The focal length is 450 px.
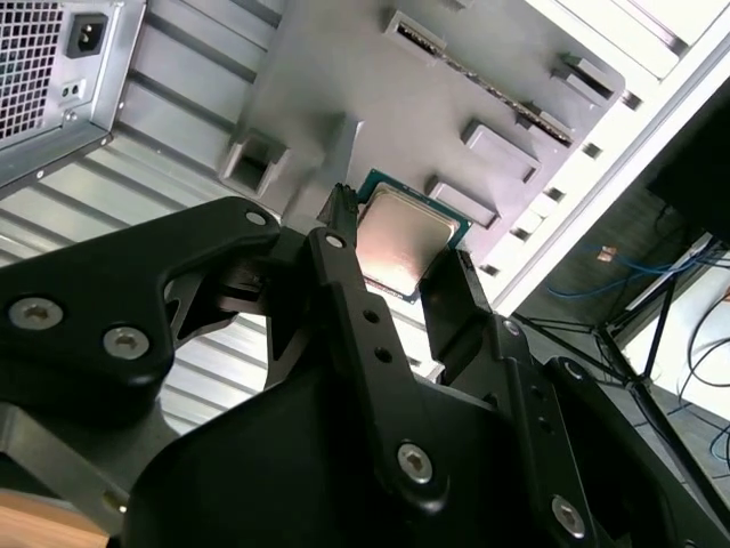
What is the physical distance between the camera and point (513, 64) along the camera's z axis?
0.971ft

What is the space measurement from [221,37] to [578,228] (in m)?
0.301

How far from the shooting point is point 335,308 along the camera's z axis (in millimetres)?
87

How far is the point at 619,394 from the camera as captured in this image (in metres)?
1.646

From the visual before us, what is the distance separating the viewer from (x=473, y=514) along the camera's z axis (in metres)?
0.066

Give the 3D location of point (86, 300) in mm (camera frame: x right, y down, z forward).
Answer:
(-41, 5, 67)

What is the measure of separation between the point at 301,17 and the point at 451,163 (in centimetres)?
14.0

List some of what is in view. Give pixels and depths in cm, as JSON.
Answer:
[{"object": "cpu", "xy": [399, 239], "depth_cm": 14.7}]

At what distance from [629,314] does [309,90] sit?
1276mm

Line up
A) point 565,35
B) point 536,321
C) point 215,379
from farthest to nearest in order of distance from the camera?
1. point 536,321
2. point 215,379
3. point 565,35

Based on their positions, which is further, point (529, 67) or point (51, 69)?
point (529, 67)

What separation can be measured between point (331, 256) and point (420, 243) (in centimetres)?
5.1

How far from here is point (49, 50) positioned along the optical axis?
0.238 metres

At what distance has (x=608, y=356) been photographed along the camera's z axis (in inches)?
50.06

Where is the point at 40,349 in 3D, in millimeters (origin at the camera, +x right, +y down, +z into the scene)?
(-42, 10, 58)

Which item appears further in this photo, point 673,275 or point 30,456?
point 673,275

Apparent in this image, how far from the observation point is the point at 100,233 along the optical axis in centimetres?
37.5

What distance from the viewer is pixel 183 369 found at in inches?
17.77
